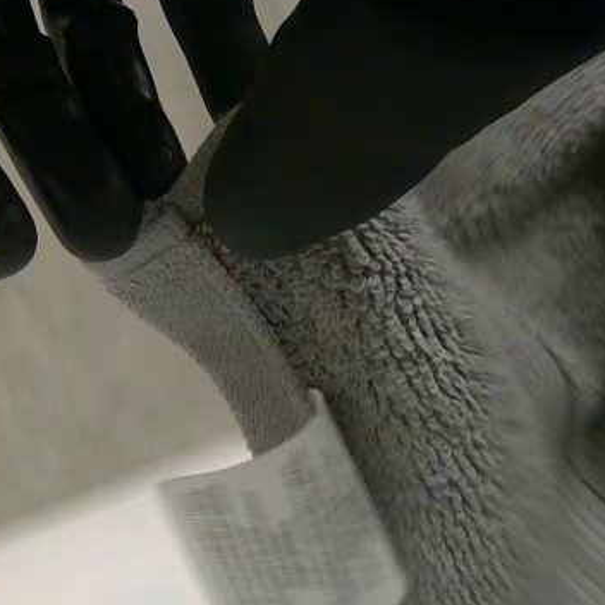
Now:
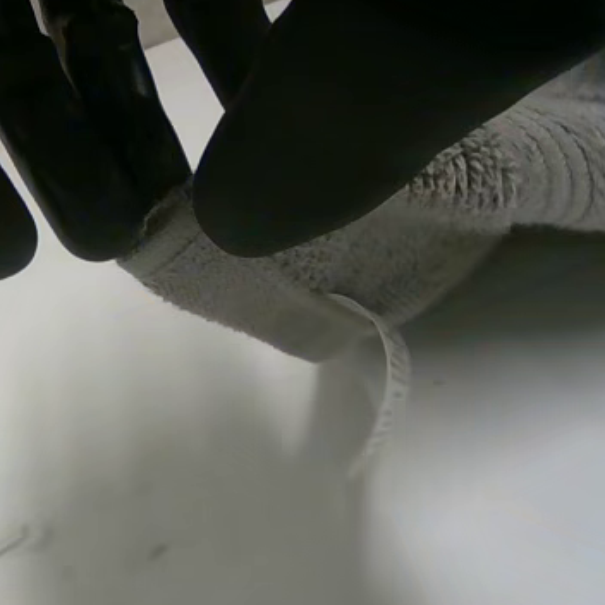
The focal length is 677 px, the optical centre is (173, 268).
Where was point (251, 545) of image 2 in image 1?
out of view
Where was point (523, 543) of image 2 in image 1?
out of view
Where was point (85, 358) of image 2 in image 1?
out of view
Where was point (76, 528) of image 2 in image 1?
out of view
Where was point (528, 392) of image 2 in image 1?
out of view
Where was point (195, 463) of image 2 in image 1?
out of view
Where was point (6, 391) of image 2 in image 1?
out of view
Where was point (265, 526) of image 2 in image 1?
out of view
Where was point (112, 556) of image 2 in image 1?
out of view
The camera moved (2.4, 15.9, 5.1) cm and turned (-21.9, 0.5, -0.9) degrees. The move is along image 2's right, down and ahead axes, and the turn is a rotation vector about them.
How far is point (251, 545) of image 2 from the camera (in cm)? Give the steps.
Match in image 1: out of view, so can't triangulate
Estimated depth ≈ 19.1 cm
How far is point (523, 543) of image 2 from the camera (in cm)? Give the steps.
Match in image 1: out of view, so can't triangulate
Estimated depth ≈ 16.5 cm
